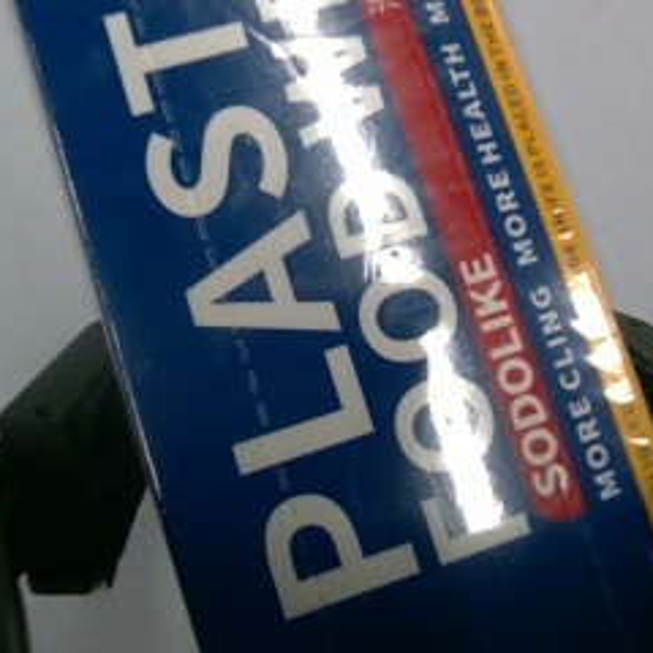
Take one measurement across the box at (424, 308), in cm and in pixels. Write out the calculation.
True size ≈ 4.6 cm
Edges: (128, 394), (589, 261)
Size in pixels = √((589 − 128)² + (394 − 261)²) = 480 px
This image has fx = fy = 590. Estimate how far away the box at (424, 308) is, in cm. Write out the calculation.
Depth = focal length × true size ÷ size in pixels = 590 × 4.6 ÷ 480 = 5.7 cm
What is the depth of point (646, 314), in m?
0.121
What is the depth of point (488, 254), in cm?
5.8
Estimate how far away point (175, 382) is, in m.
0.054
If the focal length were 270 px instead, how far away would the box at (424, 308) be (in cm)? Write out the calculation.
Depth = focal length × true size ÷ size in pixels = 270 × 4.6 ÷ 480 = 2.6 cm
